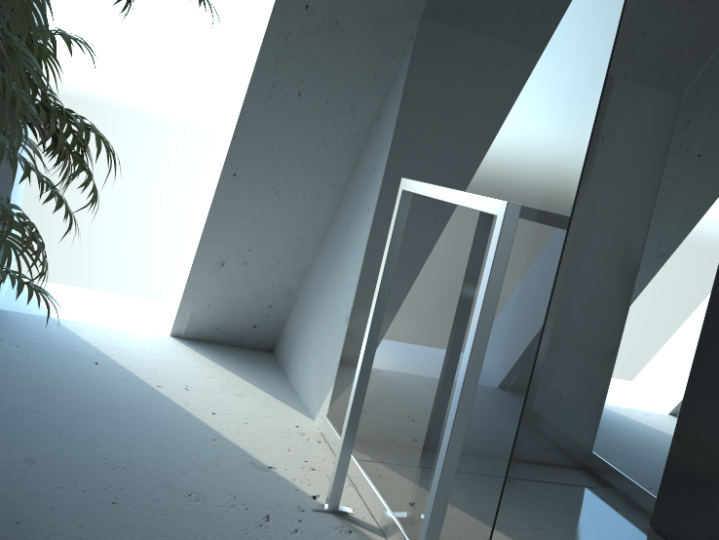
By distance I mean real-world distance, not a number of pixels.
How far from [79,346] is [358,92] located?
1.37 meters

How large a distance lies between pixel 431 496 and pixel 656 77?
189 cm

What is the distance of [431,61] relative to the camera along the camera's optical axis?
8.16 ft

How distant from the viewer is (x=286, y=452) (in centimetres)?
257

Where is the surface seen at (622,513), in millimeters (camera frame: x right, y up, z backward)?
(833, -771, -2720)

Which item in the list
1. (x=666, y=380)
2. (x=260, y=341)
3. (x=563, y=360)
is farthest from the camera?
(x=260, y=341)

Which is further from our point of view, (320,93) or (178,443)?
(320,93)

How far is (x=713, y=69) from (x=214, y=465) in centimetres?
203

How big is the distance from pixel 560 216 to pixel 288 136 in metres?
1.55

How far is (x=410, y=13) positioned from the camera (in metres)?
2.66

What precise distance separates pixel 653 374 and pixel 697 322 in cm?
26

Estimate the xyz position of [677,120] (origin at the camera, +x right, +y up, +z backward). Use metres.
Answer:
(1.12, 0.52, -2.96)

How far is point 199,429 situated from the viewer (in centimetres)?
260

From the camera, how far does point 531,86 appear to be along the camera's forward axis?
1822mm

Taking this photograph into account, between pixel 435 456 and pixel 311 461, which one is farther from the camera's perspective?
pixel 311 461

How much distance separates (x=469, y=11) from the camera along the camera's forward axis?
227cm

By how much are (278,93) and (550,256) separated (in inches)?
58.8

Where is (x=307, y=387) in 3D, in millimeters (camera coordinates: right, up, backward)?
(-185, -419, -3115)

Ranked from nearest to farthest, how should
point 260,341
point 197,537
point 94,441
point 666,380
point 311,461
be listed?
point 197,537, point 94,441, point 311,461, point 666,380, point 260,341

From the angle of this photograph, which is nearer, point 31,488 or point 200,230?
point 31,488

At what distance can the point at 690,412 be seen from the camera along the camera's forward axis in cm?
255

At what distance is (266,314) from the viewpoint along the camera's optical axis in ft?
11.9

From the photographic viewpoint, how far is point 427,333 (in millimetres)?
2127
